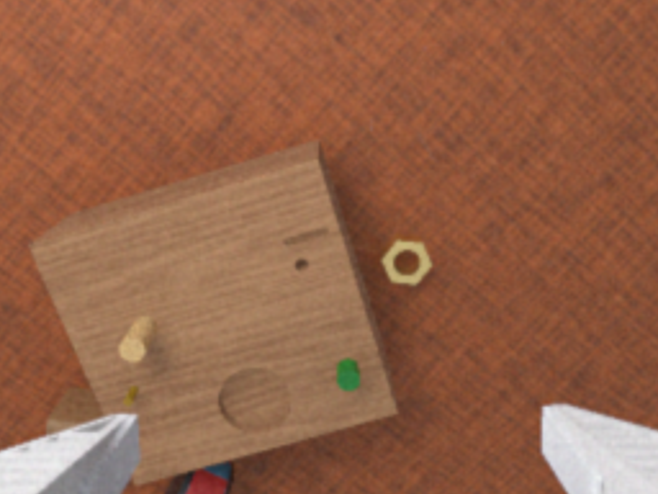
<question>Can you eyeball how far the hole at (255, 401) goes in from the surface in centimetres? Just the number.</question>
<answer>0.9</answer>
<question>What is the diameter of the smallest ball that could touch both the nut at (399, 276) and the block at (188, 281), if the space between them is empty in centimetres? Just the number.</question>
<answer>1.9</answer>
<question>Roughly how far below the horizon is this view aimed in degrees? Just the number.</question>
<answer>71</answer>
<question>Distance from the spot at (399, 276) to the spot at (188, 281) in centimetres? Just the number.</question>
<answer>15.4</answer>
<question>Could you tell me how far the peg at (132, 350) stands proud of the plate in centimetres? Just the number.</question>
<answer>3.2</answer>
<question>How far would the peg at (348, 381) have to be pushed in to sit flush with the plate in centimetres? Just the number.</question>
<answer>1.7</answer>
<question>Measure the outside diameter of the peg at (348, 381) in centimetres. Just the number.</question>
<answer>1.5</answer>
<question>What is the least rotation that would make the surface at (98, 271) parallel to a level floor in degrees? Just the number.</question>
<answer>0</answer>
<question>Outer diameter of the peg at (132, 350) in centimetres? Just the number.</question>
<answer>1.5</answer>
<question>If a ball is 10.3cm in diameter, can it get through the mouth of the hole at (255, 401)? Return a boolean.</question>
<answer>False</answer>
